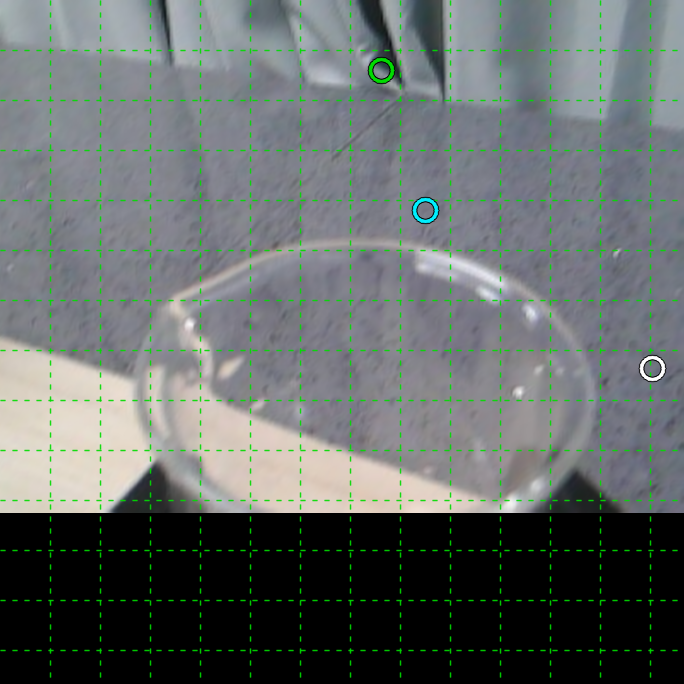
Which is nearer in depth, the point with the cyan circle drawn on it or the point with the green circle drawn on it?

point with the cyan circle drawn on it

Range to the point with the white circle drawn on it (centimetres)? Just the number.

32.0

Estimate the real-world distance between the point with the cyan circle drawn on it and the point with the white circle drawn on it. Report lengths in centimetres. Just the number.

15.7

